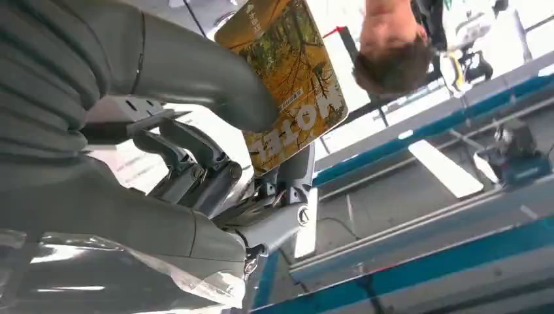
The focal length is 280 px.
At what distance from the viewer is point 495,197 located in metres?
1.936

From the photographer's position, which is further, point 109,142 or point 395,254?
point 395,254

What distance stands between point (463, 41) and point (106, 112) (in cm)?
185.7

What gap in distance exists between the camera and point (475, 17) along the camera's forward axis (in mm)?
1513

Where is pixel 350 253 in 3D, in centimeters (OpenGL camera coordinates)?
(58.6, -76.3, -227.5)

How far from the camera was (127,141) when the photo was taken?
0.862m

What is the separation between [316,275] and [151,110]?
1980 mm

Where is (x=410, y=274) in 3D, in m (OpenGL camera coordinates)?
(0.907, -0.789, -1.917)

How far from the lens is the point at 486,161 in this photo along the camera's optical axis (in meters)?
1.957

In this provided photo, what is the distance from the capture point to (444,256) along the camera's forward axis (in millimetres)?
1831

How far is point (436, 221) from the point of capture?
2.067 m

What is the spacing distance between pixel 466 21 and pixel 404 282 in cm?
166.8

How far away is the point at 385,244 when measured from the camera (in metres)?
2.200

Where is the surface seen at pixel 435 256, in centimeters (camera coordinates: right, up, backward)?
(103.9, -64.1, -184.8)

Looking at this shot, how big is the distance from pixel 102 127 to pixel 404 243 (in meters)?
2.133

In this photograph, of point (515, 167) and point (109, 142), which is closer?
point (109, 142)

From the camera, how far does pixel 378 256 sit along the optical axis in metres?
2.249

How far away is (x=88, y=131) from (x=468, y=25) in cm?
189.5

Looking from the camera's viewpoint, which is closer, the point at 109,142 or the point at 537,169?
the point at 109,142

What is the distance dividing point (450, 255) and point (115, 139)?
200.2cm

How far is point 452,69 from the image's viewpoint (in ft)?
5.614
